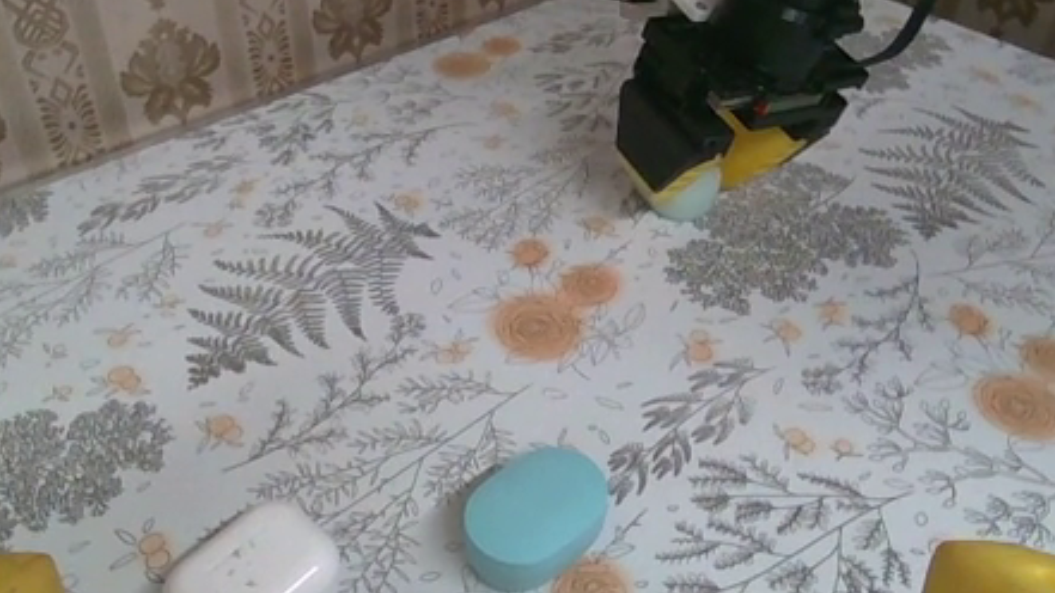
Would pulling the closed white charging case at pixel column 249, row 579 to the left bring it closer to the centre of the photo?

no

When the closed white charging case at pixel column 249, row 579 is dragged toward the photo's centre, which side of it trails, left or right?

left

